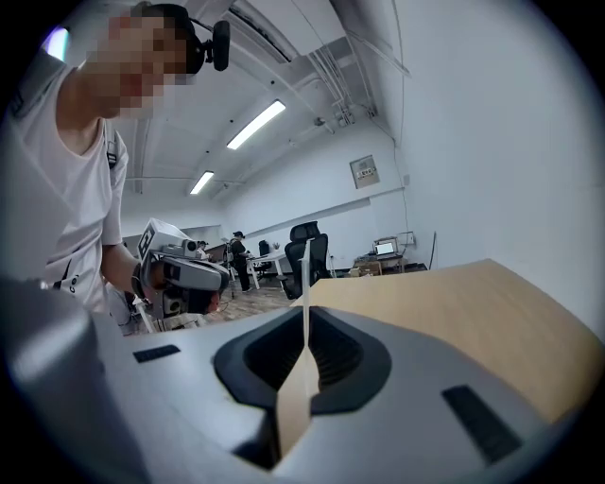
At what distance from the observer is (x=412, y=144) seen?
3.517ft

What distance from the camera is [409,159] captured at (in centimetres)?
135.0

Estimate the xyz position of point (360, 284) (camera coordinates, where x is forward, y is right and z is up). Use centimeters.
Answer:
(64.4, 26.2, -21.3)

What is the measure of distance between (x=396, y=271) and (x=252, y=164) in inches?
140.49

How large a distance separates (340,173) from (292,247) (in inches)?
72.41

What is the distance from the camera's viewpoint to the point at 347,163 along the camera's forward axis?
7.303ft

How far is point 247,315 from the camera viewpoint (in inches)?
73.60

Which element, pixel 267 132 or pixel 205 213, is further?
pixel 205 213

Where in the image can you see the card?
(305, 269)

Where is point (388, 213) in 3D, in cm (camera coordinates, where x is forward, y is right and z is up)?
(210.4, 134.2, 43.2)

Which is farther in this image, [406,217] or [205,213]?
[205,213]

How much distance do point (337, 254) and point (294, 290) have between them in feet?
4.986

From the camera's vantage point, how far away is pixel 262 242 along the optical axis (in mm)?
3679

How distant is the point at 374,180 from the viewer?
2.072m

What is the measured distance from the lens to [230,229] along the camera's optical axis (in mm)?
4412

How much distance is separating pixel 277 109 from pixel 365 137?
147.9cm

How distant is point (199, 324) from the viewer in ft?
5.298

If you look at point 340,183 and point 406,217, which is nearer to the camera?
point 406,217
